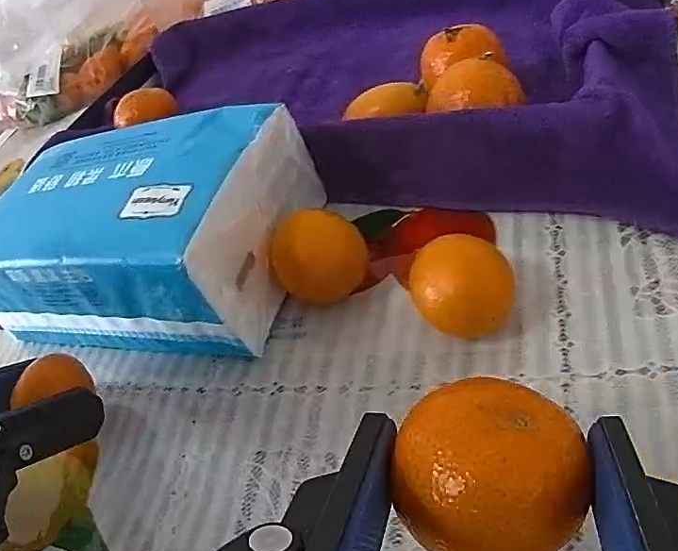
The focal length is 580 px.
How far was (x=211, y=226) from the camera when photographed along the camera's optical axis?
0.18 metres

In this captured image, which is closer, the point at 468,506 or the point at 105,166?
the point at 468,506

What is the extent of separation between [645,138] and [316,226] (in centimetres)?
12.2

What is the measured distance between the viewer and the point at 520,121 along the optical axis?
0.20 meters

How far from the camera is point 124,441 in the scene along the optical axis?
7.85 inches

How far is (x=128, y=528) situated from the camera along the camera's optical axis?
0.560 ft

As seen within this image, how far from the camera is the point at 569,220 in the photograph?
204mm

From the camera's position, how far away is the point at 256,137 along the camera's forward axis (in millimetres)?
204

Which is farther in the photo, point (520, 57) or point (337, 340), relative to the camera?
point (520, 57)

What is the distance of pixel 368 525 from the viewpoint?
90 mm

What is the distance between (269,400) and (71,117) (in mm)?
414

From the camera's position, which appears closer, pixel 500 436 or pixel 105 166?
pixel 500 436

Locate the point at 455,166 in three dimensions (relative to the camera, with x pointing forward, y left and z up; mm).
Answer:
(217, -44, 42)

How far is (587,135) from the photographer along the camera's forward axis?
190 millimetres

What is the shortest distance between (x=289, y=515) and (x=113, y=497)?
0.12m

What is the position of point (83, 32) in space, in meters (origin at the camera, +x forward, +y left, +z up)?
(0.435, 0.230, 0.200)

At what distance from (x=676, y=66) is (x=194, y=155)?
20.8 cm
